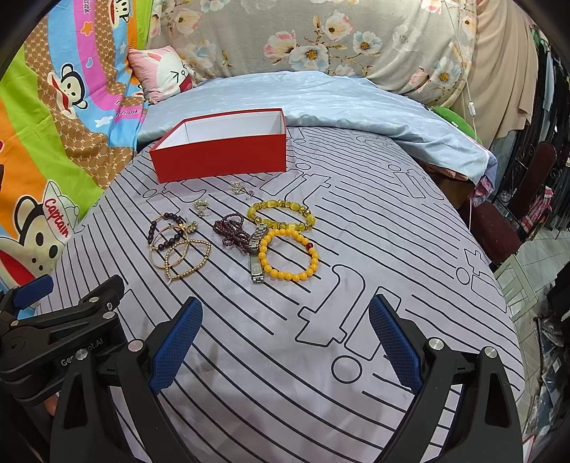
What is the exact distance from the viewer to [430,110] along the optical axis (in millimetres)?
866

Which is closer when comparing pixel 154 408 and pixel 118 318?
pixel 154 408

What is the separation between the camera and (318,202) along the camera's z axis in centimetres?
29.9

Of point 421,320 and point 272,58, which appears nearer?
point 421,320

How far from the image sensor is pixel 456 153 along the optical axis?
49.6 cm

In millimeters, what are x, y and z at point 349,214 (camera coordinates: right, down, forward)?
(83, -33, 281)

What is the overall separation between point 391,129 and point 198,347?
2.071ft

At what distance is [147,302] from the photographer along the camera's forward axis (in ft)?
0.631

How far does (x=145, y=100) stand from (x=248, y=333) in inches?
44.21

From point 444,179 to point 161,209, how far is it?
0.750 m

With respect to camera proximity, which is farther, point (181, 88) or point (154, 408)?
point (181, 88)

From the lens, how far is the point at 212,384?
144mm

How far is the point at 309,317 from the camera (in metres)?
0.189

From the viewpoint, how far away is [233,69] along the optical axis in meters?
0.960

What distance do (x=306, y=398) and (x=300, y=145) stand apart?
42.4cm

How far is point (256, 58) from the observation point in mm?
913

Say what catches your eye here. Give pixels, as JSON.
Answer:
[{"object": "orange round-bead bracelet", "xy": [289, 254]}, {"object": "dark purple bead strand", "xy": [232, 233]}]

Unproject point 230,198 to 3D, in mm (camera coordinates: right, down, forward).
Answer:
(-80, -59, 306)
